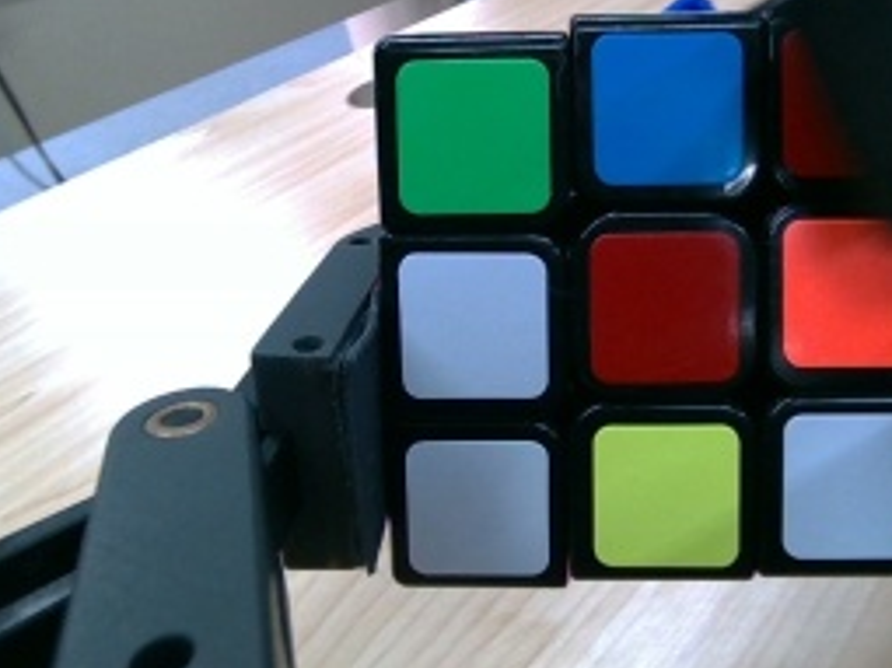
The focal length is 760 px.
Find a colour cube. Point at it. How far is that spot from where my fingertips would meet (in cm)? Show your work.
Where the fingertips would meet: at (629, 275), depth ~ 11.2 cm
Colour cube: at (662, 382), depth ~ 8.4 cm
Ahead = object depth - fingertip depth = 8.4 - 11.2 = -2.8 cm
Right of the fingertips ~ 0.1 cm
Down from the fingertips ~ 1.1 cm
Straight-line distance = sqrt(ahead**2 + right**2 + down**2) = sqrt((-2.8)**2 + 0.1**2 + 1.1**2) = 3.0 cm
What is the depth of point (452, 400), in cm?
8.4
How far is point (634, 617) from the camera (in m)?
0.183
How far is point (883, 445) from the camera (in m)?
0.081
